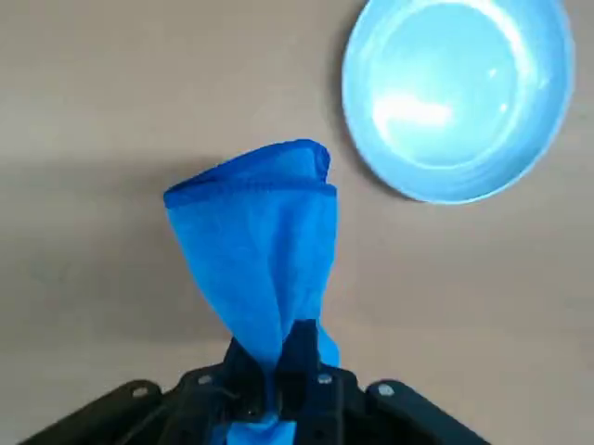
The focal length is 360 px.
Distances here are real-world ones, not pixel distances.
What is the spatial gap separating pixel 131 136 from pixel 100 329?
0.17 m

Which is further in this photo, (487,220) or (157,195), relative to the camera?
(487,220)

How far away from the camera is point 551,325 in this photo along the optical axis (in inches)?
15.09

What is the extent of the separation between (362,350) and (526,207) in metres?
0.21

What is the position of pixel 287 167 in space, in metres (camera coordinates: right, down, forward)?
(-0.005, -0.025, 0.149)

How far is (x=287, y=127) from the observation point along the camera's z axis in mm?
304

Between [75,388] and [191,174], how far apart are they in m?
0.23

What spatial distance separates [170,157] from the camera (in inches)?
11.69

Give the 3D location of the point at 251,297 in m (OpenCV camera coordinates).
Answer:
(-0.017, 0.025, 0.128)

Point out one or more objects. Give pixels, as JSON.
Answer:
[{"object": "small royal-blue soft fabric cloth", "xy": [269, 241]}]

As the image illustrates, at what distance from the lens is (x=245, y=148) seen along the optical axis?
303 millimetres

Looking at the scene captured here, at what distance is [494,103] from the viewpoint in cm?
31.7

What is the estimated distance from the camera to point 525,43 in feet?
1.00

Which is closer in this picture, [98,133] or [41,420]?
[98,133]

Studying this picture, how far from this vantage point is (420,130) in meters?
0.31

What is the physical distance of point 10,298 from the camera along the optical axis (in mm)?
305

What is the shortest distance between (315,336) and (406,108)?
0.24m
